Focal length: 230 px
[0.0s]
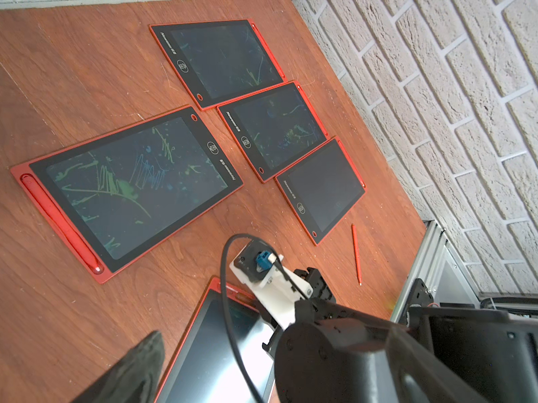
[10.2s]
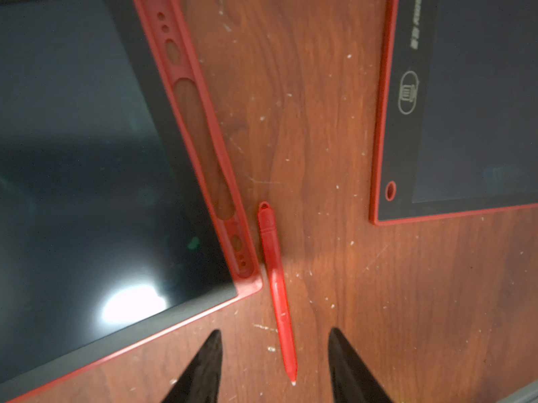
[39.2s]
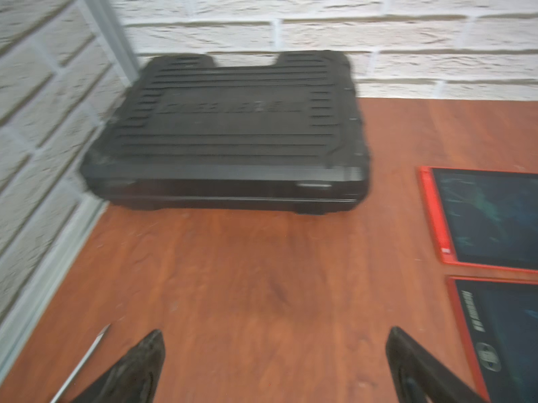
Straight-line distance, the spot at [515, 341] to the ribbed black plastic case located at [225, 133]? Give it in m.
About 0.373 m.
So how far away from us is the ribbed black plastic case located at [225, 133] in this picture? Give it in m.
About 0.299 m.
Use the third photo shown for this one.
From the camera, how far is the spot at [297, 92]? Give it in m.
About 0.332 m.
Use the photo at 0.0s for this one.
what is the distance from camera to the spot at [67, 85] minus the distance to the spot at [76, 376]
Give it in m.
About 0.064 m.
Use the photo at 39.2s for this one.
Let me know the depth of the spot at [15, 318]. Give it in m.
About 0.299 m.
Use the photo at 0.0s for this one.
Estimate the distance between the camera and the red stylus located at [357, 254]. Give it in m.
About 0.448 m.
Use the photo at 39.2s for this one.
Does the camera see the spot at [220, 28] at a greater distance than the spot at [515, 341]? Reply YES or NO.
YES.
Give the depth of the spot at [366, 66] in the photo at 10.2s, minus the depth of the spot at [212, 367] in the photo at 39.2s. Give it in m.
-0.112 m.
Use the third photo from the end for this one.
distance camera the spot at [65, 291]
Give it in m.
About 0.239 m.
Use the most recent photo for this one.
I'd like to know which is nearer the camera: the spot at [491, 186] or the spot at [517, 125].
The spot at [491, 186].
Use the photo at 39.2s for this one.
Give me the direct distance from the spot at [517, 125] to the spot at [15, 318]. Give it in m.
About 0.779 m.
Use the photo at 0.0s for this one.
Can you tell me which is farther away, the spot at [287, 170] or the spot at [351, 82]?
The spot at [351, 82].
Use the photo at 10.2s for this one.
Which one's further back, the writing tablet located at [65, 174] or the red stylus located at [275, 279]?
The red stylus.
